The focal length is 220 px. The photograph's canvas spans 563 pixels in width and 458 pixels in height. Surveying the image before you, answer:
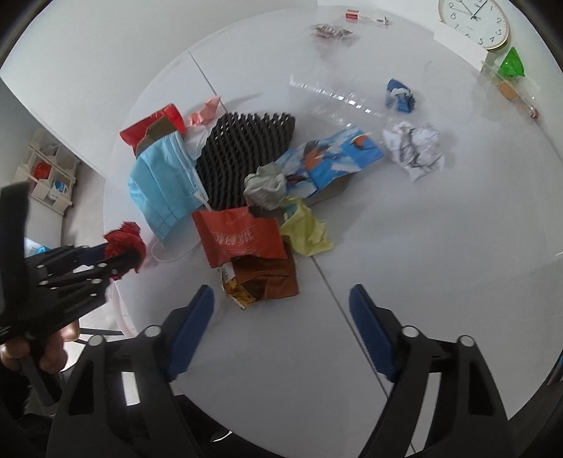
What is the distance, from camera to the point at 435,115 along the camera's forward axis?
0.241 meters

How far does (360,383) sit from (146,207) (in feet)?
0.897

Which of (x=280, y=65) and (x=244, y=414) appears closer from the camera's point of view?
(x=244, y=414)

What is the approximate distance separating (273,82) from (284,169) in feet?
0.701

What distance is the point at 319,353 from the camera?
174 mm

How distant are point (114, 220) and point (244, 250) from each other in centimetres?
24.0

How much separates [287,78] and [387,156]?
0.216 m

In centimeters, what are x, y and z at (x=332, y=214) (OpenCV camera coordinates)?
(5.2, -1.8, 21.5)

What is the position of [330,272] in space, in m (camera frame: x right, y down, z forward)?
(0.047, 0.037, 0.197)

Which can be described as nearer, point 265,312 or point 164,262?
point 265,312

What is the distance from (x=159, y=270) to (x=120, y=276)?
0.071 meters

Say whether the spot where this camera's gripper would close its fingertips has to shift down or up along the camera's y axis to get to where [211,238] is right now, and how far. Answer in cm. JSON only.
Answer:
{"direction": "up", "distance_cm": 3.1}

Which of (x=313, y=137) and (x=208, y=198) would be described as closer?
(x=208, y=198)

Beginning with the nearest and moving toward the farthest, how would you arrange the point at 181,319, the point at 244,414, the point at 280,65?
1. the point at 181,319
2. the point at 244,414
3. the point at 280,65

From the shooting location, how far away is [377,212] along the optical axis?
20.8cm

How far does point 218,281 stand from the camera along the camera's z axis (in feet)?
0.688

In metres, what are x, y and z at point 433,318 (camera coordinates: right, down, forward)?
(0.152, 0.085, 0.165)

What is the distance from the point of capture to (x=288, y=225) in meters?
0.186

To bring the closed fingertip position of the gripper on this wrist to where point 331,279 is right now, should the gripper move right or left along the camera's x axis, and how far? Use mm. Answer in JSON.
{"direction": "right", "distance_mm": 46}

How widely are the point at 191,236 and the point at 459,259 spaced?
0.300m

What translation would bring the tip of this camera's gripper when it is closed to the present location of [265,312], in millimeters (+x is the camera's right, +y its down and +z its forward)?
(-15, 38, 65)

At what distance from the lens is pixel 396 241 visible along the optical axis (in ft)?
0.643

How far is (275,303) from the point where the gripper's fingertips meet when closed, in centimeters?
7.2

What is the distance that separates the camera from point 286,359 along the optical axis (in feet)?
0.579

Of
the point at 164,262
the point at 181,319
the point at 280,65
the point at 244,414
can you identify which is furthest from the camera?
the point at 280,65

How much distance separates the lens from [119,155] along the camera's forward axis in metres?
0.311

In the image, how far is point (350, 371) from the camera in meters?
0.164
